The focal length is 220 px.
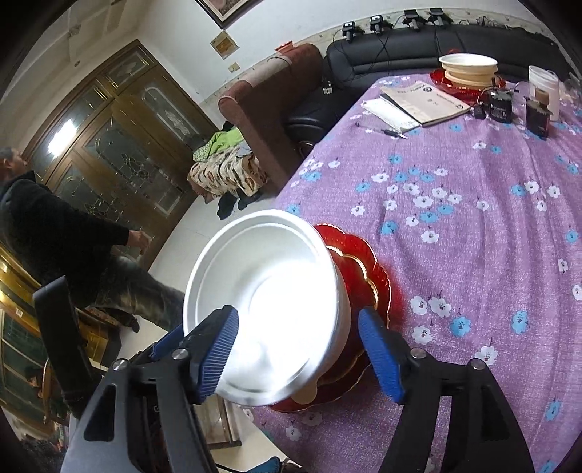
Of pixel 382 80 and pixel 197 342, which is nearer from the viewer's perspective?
pixel 197 342

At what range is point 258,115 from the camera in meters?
1.147

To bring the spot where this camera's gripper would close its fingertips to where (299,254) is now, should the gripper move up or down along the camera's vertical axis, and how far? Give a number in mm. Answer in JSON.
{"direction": "up", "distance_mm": 33}

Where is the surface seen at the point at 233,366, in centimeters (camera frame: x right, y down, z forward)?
(-5.1, 9.4, 16.0)

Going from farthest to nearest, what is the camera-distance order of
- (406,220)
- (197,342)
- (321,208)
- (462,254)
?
(321,208) > (406,220) > (462,254) > (197,342)

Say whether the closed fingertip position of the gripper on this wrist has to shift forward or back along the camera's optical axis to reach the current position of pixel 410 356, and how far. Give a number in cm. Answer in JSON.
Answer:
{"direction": "back", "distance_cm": 5.7}

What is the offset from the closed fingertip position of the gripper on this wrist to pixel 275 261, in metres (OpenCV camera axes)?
(-0.020, -0.027, 0.067)

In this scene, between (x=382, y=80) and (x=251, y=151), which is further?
(x=251, y=151)

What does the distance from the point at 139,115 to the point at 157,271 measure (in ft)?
6.747

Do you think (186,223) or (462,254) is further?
(186,223)

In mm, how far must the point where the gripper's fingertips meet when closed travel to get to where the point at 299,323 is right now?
44

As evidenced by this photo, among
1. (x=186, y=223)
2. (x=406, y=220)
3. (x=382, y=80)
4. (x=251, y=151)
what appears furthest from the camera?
(x=186, y=223)

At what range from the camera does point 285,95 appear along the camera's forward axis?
1205mm

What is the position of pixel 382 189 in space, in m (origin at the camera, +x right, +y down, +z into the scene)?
(0.123, -0.089, 0.299)

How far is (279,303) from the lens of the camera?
186 millimetres

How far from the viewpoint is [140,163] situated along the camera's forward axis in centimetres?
218.3

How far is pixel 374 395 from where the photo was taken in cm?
16.6

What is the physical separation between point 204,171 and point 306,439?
2314mm

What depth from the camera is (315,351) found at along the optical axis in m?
0.119

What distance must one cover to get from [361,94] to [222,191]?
1623 millimetres

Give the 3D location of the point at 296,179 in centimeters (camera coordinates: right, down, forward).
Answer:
(-0.1, -13.4, 40.9)

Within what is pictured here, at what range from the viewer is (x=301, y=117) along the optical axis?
3.901ft

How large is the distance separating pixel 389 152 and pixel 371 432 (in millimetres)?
392

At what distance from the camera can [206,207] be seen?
2461 millimetres

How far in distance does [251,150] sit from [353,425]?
1.689 meters

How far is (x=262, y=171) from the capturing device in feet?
5.056

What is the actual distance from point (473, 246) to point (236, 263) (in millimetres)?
252
